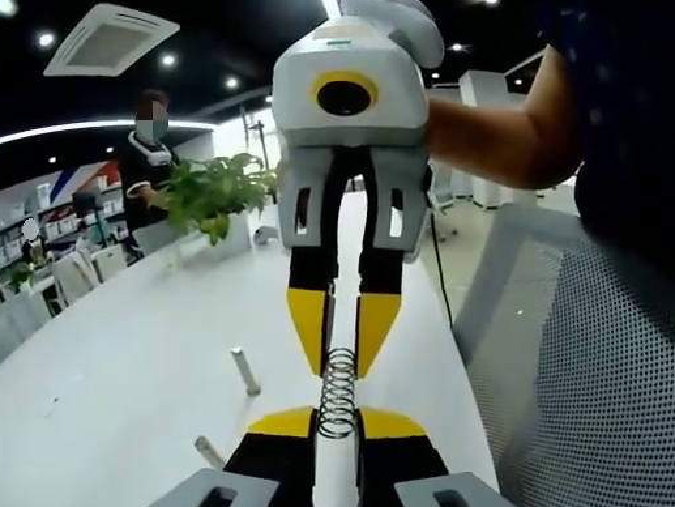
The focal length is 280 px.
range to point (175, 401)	9.6 inches
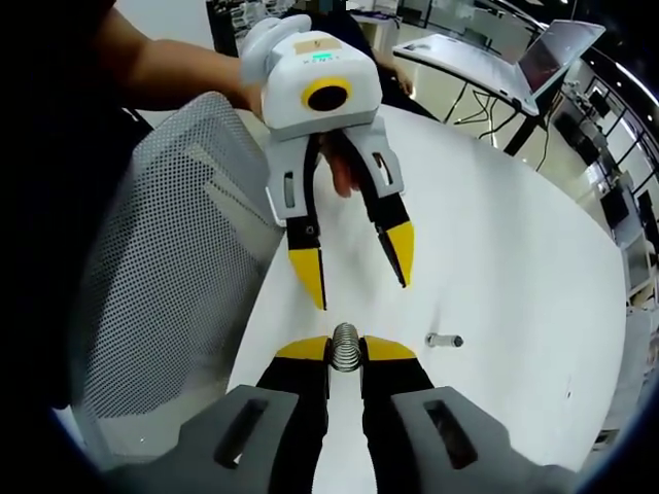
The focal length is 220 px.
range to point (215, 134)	6.2 inches
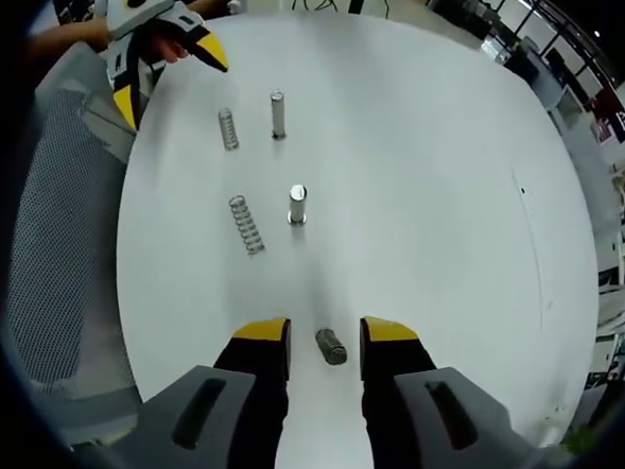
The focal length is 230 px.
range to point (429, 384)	1.9 inches
